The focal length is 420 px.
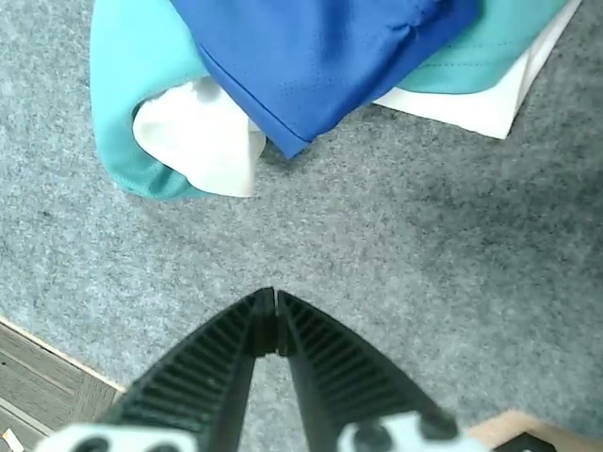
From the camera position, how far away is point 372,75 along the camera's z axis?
134 millimetres

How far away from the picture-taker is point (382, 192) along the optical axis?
200mm

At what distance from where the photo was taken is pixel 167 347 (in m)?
0.24

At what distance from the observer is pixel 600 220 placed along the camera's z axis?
17.6cm

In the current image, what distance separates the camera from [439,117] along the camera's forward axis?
0.18 m

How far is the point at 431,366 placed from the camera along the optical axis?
0.20 m

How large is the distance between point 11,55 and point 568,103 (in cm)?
29.8

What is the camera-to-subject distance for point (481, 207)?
188 millimetres

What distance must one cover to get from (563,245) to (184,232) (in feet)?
0.60

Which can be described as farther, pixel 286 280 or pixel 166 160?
pixel 286 280

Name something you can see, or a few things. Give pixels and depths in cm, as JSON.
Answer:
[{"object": "teal shirt", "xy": [118, 94], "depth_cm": 14.7}, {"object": "blue shirt", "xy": [329, 56], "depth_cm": 13.0}, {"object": "white shirt", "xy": [203, 142], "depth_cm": 15.4}]

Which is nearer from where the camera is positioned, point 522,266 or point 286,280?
point 522,266

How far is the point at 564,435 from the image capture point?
187 millimetres

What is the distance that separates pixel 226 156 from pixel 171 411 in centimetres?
9.7

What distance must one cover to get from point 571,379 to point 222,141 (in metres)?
0.17

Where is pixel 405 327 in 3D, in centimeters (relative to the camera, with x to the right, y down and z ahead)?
(5.0, 4.8, 20.2)

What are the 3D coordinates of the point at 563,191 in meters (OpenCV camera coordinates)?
(0.111, -0.015, 0.179)
